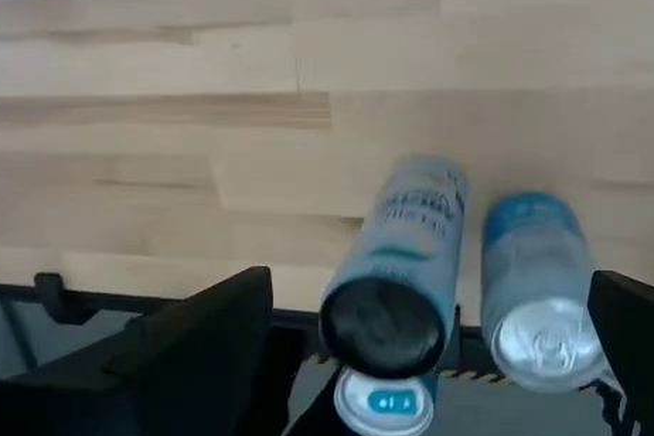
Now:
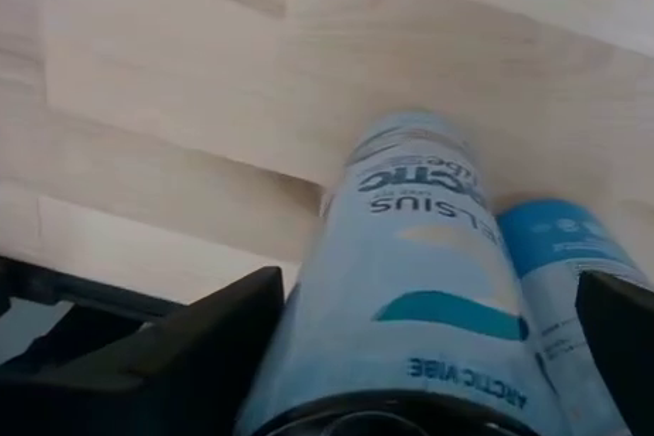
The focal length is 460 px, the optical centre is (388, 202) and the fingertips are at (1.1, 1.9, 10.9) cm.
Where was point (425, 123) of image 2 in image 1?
[419, 166]
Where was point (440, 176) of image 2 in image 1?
[415, 197]
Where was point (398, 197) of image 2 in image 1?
[388, 211]
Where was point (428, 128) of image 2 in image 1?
[422, 170]
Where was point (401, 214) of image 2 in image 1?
[387, 220]
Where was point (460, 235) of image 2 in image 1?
[411, 230]
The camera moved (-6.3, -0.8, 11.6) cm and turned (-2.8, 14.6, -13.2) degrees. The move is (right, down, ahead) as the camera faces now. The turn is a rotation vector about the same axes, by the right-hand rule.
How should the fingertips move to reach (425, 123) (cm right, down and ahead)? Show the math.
Same point in image 1: (419, 166)
Lens distortion: small
Without the rotation = (419, 166) rotated by (2.8, -14.6, 13.2) degrees = (312, 137)
Disparity in x = 312 − 425 = -113 px
Pixels from centre = 312 − 388 = -76 px
Depth = (focal length × move right − pixels from centre × move ahead) ÷ disparity = (460 × (-6.3) − (-76) × 11.6) ÷ (-113) = (-2898 − (-881.6)) ÷ (-113) = -2016.4 ÷ (-113) = 17.8 cm
Right of the camera = (x − centre x) × depth ÷ focal length = (425 − 388) × 17.8 ÷ 460 = 1.4 cm
Down from the camera = (y − centre y) × depth ÷ focal length = (123 − 202) × 17.8 ÷ 460 = -3.1 cm
Offset = (right, down, depth) − fingertips = (1.4, -3.1, 17.8) − (1.1, 1.9, 10.9) = (0.3, -5.0, 6.9) cm
Is that point where the fingertips would close? no
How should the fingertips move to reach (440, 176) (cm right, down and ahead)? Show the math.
Same point in image 1: (415, 197)
Lens distortion: small
Without the rotation = (415, 197) rotated by (2.8, -14.6, 13.2) degrees = (301, 167)
Disparity in x = 301 − 440 = -139 px
Pixels from centre = 301 − 388 = -87 px
Depth = (focal length × move right − pixels from centre × move ahead) ÷ disparity = (460 × (-6.3) − (-87) × 11.6) ÷ (-139) = (-2898 − (-1009.2)) ÷ (-139) = -1888.8 ÷ (-139) = 13.6 cm
Right of the camera = (x − centre x) × depth ÷ focal length = (440 − 388) × 13.6 ÷ 460 = 1.5 cm
Down from the camera = (y − centre y) × depth ÷ focal length = (176 − 202) × 13.6 ÷ 460 = -0.8 cm
Offset = (right, down, depth) − fingertips = (1.5, -0.8, 13.6) − (1.1, 1.9, 10.9) = (0.4, -2.7, 2.7) cm
Is that point where the fingertips would close? no
